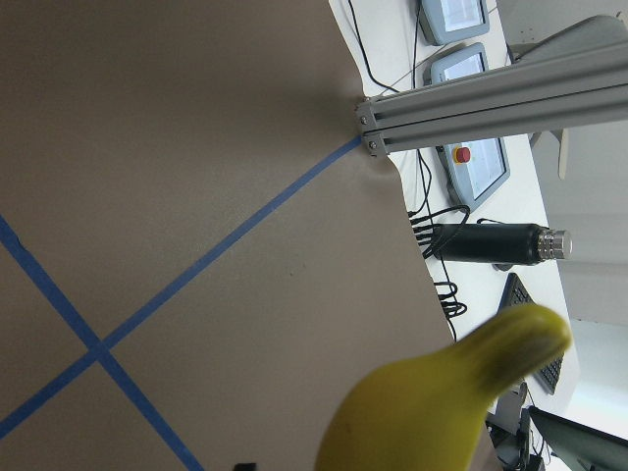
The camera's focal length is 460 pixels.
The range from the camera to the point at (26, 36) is 309 mm.
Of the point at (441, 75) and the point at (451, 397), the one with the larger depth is the point at (441, 75).
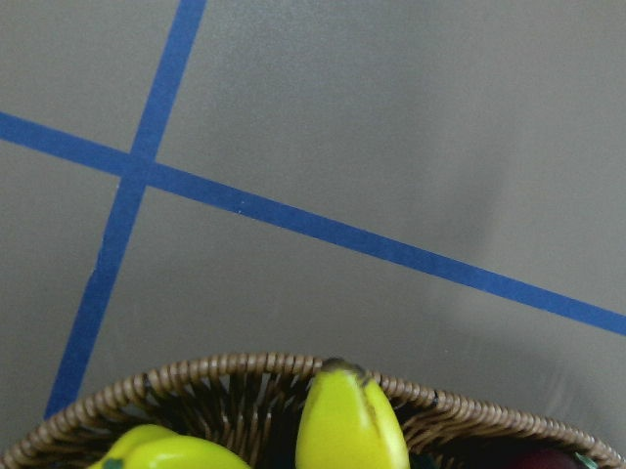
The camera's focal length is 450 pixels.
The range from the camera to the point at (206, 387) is 171 mm.
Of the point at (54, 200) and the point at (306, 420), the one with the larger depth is the point at (54, 200).
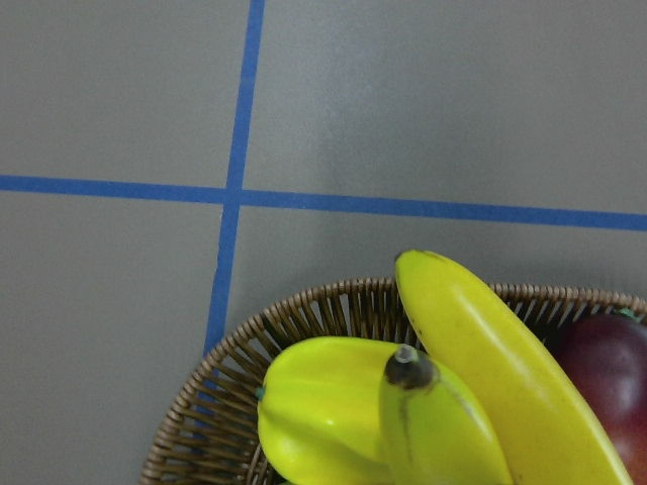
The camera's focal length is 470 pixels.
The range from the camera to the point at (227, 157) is 292 mm.
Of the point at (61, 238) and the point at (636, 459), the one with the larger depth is the point at (61, 238).
